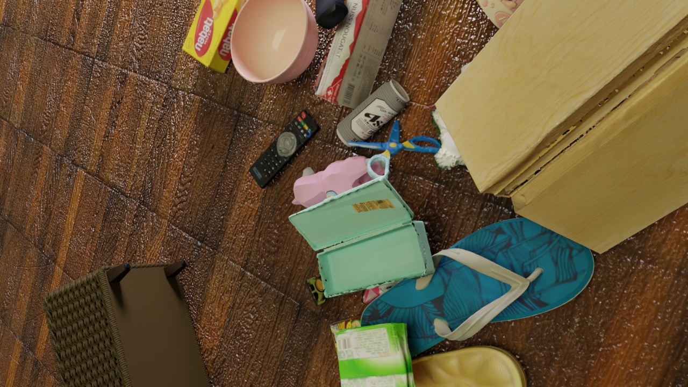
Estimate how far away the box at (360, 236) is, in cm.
63.6
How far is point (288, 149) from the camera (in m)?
0.784
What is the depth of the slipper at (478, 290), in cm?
58.5
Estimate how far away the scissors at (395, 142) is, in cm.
64.8
